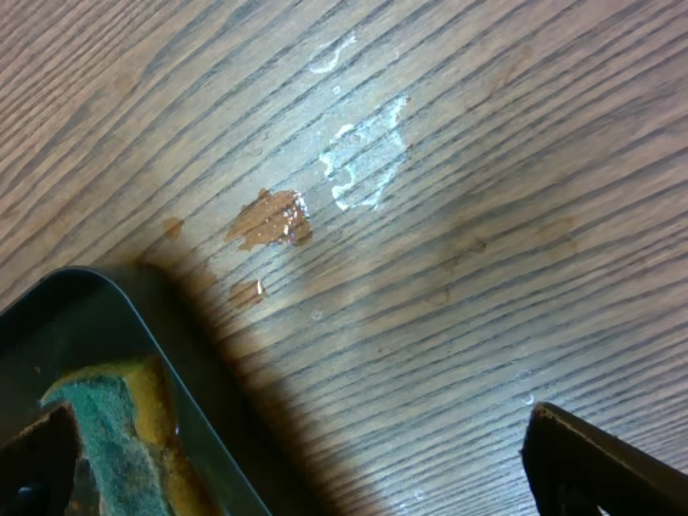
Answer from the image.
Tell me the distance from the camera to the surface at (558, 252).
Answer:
183 mm
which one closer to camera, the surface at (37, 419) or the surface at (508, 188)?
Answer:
The surface at (37, 419)
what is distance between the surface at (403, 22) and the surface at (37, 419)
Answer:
168 mm
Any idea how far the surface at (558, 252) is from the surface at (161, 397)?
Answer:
173 mm
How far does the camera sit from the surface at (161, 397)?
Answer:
197 mm
